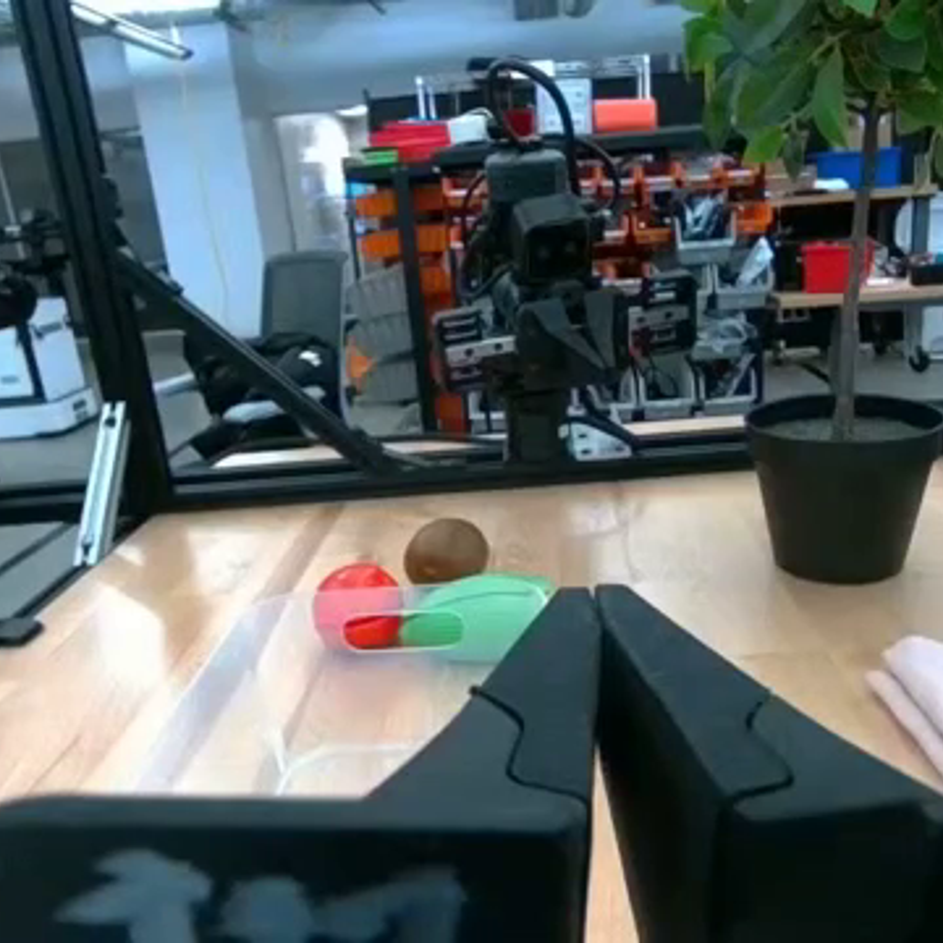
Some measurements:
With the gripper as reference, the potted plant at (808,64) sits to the right.
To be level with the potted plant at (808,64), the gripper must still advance 13.5 in.
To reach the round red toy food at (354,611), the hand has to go left.
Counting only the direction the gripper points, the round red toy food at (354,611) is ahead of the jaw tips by 12.9 in.
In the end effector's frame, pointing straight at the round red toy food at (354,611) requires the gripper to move down.
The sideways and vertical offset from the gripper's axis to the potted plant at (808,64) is 5.1 in right and 3.8 in up.
